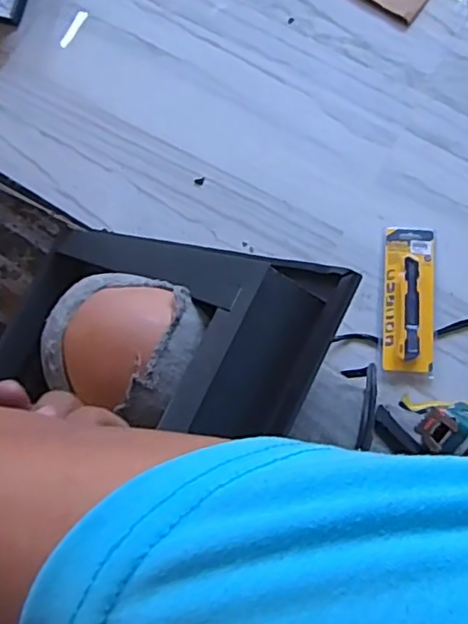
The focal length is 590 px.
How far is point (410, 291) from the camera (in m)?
0.83
